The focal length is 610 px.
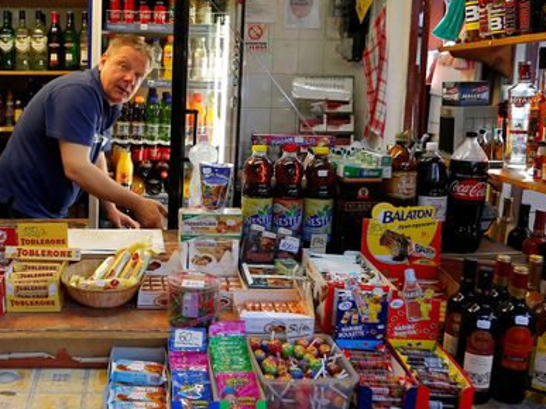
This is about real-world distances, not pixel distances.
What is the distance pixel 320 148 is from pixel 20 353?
128cm

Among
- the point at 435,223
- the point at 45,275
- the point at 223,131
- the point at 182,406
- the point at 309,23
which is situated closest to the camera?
the point at 182,406

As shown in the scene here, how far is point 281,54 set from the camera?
5483 mm

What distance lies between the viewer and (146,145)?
4.64 m

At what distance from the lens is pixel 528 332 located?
1.78 meters

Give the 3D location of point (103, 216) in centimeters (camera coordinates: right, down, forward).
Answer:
(-126, 9, 440)

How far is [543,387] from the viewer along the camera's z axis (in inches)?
71.0

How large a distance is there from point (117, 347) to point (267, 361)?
43cm

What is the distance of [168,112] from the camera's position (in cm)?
460

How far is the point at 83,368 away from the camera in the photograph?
1.69 metres

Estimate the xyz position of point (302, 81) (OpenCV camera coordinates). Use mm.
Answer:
(242, -1094, 5457)

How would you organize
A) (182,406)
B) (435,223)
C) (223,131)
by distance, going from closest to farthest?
1. (182,406)
2. (435,223)
3. (223,131)

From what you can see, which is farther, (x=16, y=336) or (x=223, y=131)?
(x=223, y=131)

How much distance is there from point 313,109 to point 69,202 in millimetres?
2800

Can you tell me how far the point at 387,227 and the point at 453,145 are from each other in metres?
2.55

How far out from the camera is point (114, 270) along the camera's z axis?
1947 mm

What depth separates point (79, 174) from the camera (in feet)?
9.19

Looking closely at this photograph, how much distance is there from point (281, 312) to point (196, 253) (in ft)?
1.23

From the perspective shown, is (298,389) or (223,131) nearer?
(298,389)

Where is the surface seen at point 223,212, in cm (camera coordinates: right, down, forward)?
(-17, 3, 206)

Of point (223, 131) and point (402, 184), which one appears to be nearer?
point (402, 184)

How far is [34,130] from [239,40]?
1.69m

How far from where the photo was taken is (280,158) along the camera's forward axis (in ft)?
7.43
